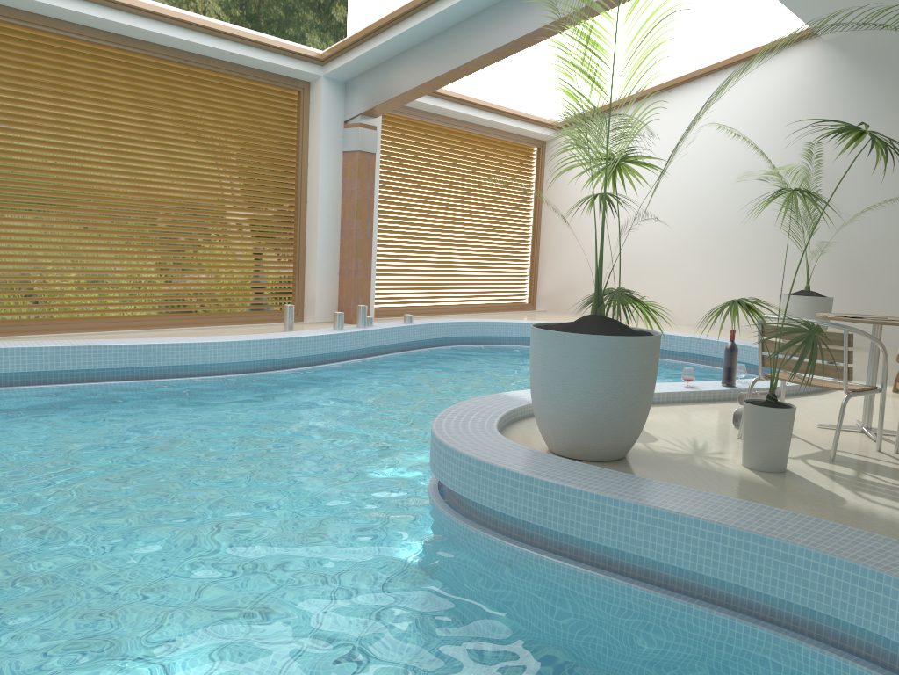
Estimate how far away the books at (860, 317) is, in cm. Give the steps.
Opposite edges: (836, 315), (892, 318)
Real size ≈ 34.6 cm
Size in the image = √((892 − 836)² + (318 − 315)²) = 56 px
Focal length ≈ 780 px
Distance from the camera = focal length × real size ÷ size in the image = 780 × 34.6 ÷ 56 = 481.9 cm
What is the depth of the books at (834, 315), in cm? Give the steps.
Opposite edges: (816, 315), (847, 315)
Real size ≈ 19.4 cm
Size in the image = 847 − 816 = 31 px
Distance from the camera = focal length × real size ÷ size in the image = 780 × 19.4 ÷ 31 = 488.1 cm
